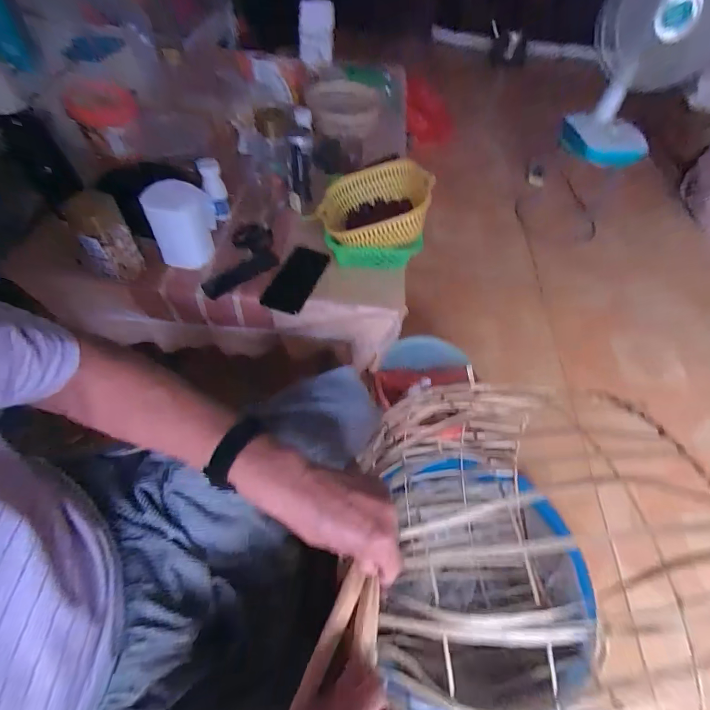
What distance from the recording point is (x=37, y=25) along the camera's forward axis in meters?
1.094

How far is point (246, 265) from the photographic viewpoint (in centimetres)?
72.7

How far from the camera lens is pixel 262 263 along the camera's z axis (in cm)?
73.5

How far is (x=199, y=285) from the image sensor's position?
67.8cm

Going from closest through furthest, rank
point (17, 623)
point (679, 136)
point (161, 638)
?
point (17, 623), point (161, 638), point (679, 136)

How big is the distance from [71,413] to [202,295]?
36.0cm

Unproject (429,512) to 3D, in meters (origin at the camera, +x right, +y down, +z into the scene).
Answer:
(0.165, 0.348, 0.829)

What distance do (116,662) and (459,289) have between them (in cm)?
128.4

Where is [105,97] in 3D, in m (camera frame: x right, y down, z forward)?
(-0.548, -0.565, 0.821)

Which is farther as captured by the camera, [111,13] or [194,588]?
[111,13]

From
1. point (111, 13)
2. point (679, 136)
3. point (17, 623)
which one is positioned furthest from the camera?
point (679, 136)

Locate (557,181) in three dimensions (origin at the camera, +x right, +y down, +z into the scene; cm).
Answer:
(91.0, -77.8, 167.9)

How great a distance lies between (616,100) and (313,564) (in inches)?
63.20

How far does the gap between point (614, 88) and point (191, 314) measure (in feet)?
4.843

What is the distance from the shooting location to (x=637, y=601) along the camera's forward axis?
32.2cm

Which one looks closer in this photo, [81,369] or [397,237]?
[81,369]

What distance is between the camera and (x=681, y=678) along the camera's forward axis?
11.76 inches

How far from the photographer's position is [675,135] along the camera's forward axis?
1600mm

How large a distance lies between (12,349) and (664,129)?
2279 mm

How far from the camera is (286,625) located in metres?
0.490

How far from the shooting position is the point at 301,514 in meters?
0.339

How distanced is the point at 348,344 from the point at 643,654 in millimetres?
586

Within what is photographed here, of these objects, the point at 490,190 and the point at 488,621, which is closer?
the point at 488,621
